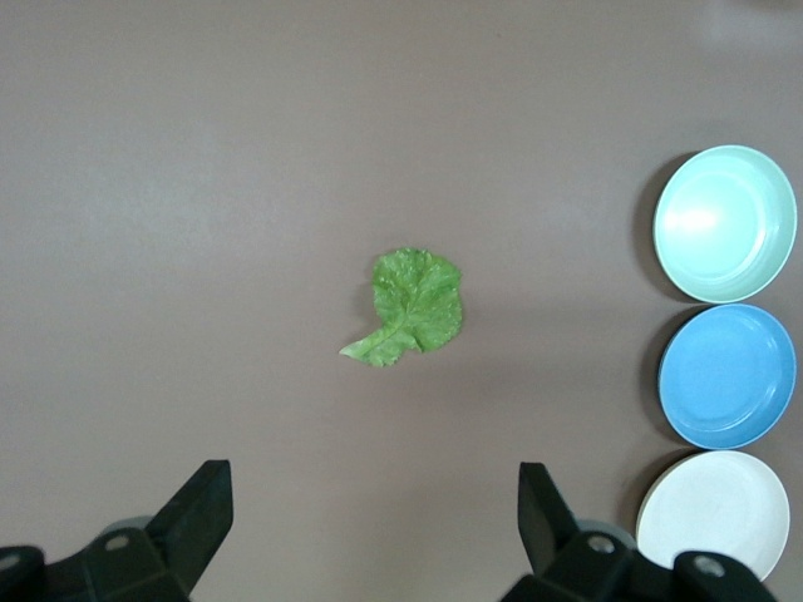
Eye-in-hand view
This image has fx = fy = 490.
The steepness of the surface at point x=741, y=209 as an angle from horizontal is 1°.
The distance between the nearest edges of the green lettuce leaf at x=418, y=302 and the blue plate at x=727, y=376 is 276 mm.
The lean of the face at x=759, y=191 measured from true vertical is 66°.
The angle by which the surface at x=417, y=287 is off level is 2°.
